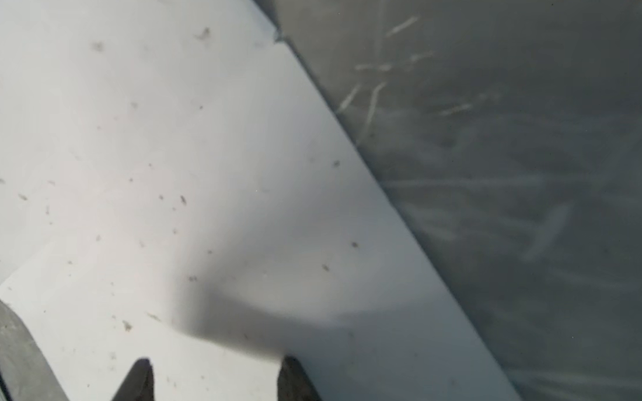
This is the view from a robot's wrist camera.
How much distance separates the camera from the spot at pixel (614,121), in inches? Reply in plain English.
The camera sees the spot at pixel (614,121) at a depth of 2.9 in.
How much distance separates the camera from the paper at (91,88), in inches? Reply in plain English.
The camera sees the paper at (91,88) at a depth of 3.0 in.
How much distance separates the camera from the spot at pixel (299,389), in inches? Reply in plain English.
The camera sees the spot at pixel (299,389) at a depth of 3.4 in.
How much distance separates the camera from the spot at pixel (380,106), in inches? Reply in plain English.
The camera sees the spot at pixel (380,106) at a depth of 3.1 in.
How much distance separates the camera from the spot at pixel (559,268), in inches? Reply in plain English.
The camera sees the spot at pixel (559,268) at a depth of 3.3 in.
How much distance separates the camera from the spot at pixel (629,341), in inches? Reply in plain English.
The camera sees the spot at pixel (629,341) at a depth of 3.4 in.
